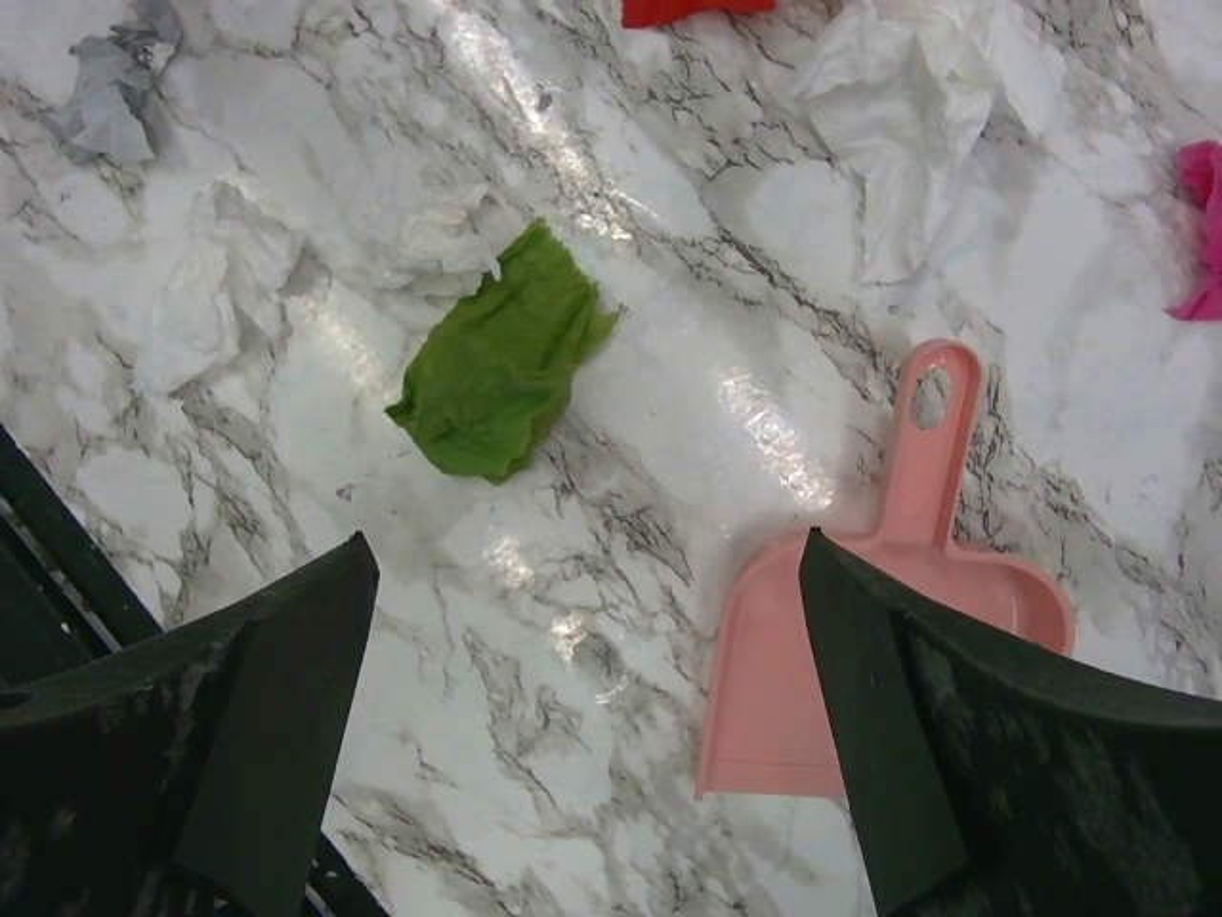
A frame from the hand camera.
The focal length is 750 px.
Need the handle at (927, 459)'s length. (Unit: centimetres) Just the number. 7.8
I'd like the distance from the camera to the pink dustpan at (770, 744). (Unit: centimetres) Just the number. 32.8
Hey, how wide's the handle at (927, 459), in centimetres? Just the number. 2.7
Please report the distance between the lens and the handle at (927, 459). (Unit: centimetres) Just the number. 28.1
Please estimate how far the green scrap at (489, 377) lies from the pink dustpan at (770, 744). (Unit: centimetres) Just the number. 20.0
